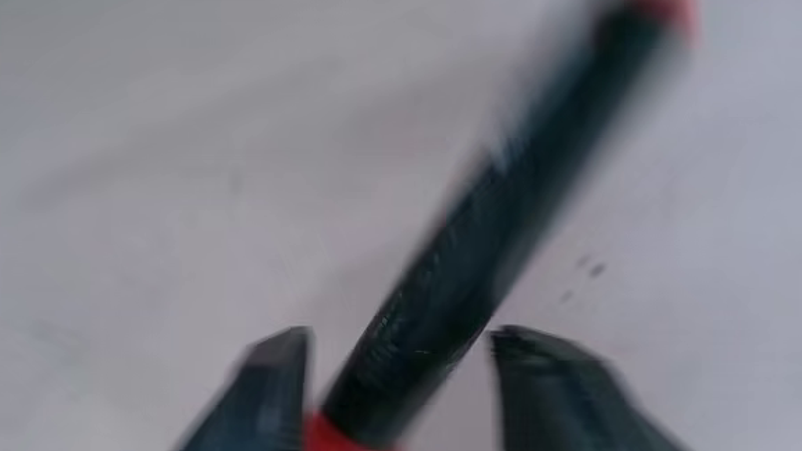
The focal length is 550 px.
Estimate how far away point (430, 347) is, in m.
0.10
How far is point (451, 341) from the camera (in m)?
0.10
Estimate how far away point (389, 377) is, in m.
0.10
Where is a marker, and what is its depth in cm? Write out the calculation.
Location: (470, 280)
Edges: (432, 236), (510, 289)
Apparent size = sqrt((510 - 432)^2 + (289 - 236)^2) = 94 px
Physical size ≈ 1.7 cm
Depth = focal length * physical size / apparent size = 550 * 1.7 / 94 = 9.9 cm
